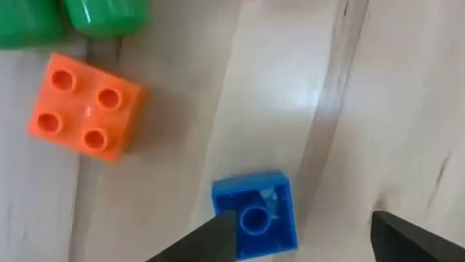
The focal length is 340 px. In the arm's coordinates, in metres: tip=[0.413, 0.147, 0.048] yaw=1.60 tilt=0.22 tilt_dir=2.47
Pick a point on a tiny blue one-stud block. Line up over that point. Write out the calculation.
Tiny blue one-stud block: at (253, 216)
Where the gripper would land: (288, 196)
Error right in the picture ~ -0.014 m
Error up in the picture ~ -0.009 m
Picture right, in the arm's axes = (cos(yaw), sin(yaw)) = (cos(1.60), sin(1.60)) = (-0.029, 1.000)
Picture up, in the arm's axes = (-sin(yaw), cos(yaw)) = (-1.000, -0.029)
Move = error right * picture right + error up * picture up = -0.014 * (-0.029, 1.000) + (-0.009) * (-1.000, -0.029) = (0.009, -0.014) m
New position = tip + move = (0.413, 0.147) + (0.009, -0.014) = (0.422, 0.133) m
Distance to move = sqrt(0.009**2 + (-0.014)**2) = 0.017 m
Lined up before moving (within 0.02 m)? 0.017 < 0.02, so yes
